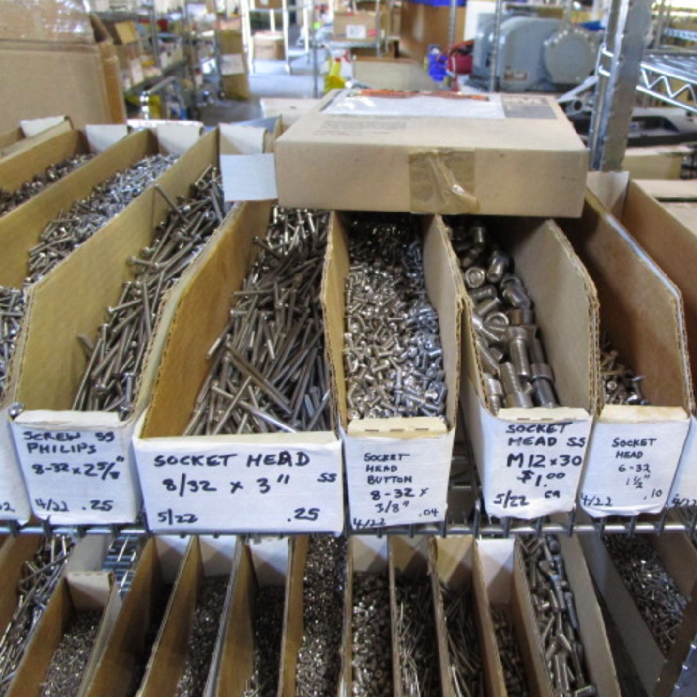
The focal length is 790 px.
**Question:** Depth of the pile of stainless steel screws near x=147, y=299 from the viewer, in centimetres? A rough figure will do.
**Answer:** About 73cm

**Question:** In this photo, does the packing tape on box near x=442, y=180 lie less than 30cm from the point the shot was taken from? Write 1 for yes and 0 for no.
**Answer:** 0

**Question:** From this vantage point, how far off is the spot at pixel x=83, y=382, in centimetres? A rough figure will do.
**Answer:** About 64cm

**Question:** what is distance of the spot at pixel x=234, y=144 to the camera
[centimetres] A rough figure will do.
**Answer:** About 105cm

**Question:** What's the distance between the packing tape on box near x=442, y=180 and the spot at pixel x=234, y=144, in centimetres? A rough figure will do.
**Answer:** About 49cm

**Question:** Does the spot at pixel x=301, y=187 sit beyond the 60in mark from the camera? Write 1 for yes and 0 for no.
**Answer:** 0

